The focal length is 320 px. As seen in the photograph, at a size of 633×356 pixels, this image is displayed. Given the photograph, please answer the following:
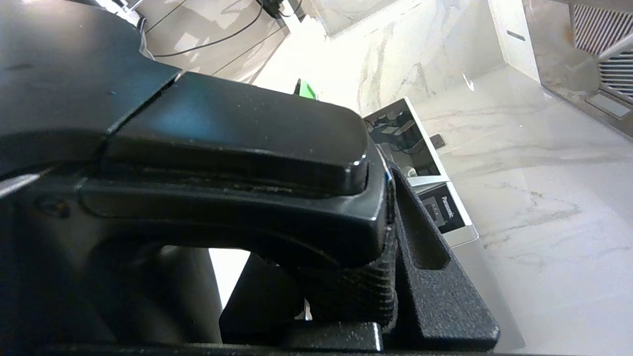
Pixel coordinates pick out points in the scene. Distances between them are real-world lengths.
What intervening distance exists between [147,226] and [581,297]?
82.0cm

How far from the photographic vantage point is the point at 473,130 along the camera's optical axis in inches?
46.98

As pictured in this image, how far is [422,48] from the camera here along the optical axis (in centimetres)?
143.8

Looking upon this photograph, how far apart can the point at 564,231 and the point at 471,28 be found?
1.01 meters

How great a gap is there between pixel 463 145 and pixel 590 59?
419 mm

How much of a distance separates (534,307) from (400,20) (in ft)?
3.91

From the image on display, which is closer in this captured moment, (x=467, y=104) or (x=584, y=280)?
(x=584, y=280)

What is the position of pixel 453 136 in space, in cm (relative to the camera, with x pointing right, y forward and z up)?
(51.5, 123.1, 17.0)

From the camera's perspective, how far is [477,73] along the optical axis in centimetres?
147.6

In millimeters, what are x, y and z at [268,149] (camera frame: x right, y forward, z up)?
(-9, 57, 6)

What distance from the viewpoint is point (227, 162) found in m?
0.06

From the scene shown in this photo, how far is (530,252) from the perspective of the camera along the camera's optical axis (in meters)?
0.74

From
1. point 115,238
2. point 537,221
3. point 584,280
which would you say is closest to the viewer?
point 115,238

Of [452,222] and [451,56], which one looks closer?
[452,222]

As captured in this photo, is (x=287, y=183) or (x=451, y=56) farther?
(x=451, y=56)

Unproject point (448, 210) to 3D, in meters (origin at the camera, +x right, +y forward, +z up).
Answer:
(0.189, 0.470, -0.045)

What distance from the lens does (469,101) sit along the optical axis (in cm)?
135.3

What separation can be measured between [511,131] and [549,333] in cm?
68.8

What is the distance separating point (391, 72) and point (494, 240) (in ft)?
3.15

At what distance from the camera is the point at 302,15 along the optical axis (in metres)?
1.24

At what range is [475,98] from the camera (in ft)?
4.41

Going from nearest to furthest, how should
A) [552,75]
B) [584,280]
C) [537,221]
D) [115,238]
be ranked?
[115,238] → [584,280] → [537,221] → [552,75]

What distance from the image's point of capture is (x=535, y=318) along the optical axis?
0.64 m
